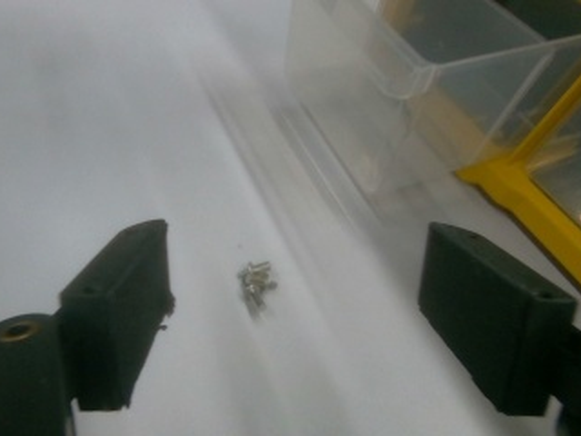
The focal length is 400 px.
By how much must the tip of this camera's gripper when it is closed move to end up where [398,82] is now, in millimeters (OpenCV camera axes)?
(42, -59, 45)

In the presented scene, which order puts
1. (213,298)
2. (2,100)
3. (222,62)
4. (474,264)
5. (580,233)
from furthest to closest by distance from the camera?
(222,62), (2,100), (580,233), (213,298), (474,264)

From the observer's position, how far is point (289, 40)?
0.814 feet

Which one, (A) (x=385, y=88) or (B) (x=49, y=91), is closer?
(A) (x=385, y=88)

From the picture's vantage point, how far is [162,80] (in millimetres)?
283

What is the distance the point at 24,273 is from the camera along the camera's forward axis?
0.596 feet

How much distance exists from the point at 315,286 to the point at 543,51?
0.141 meters

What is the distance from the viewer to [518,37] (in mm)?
186

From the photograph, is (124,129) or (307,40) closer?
(307,40)

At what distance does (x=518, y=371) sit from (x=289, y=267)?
14.3 cm

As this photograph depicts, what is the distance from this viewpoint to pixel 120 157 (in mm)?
234

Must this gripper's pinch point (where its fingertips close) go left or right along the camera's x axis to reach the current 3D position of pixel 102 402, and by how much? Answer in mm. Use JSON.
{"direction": "left", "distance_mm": 32}

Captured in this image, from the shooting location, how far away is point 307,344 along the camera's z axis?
186 millimetres

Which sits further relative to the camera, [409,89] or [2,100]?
[2,100]

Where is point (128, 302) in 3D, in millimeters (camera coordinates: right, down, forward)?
(-30, 15, 70)

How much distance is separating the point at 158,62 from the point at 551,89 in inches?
9.89

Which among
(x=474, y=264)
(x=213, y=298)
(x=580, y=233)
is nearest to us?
(x=474, y=264)

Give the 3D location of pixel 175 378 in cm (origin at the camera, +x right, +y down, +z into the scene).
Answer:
(-5.0, 6.9, 16.6)

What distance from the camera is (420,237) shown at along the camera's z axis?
0.768 feet

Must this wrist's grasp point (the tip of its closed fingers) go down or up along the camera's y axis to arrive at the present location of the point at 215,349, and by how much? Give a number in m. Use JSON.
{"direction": "down", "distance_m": 0.053}

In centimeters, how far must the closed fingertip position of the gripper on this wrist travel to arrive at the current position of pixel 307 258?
10.2

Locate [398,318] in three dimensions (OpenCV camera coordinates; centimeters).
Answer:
(5.3, 5.0, 20.2)

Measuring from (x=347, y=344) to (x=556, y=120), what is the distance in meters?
0.160

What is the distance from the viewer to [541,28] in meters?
0.215

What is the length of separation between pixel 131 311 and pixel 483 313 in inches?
2.61

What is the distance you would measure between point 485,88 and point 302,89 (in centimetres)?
11.9

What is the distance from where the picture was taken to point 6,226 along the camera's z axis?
0.637 feet
